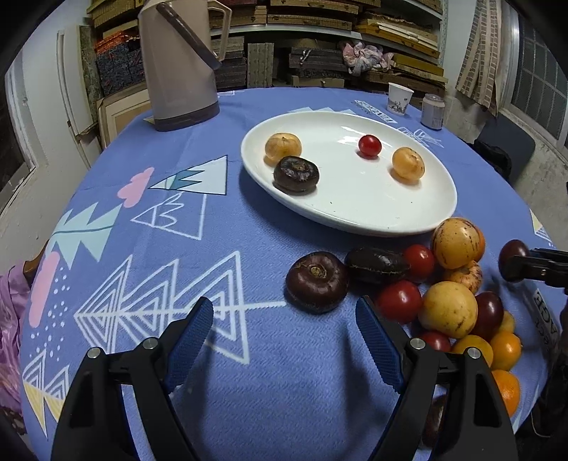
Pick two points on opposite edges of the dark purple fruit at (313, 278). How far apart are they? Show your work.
True size ≈ 4.0 cm
Opposite edges: (296, 261), (339, 303)
Size in the image = √((339 - 296)² + (303 - 261)²) = 60 px
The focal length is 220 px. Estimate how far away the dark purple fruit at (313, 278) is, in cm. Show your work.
Depth = focal length × true size / size in the image = 220 × 4.0 / 60 = 14.7 cm
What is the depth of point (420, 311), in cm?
11.9
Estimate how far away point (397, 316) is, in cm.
11.8
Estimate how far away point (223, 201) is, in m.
0.21
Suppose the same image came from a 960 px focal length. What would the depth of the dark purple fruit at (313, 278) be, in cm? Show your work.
Depth = focal length × true size / size in the image = 960 × 4.0 / 60 = 64.0 cm
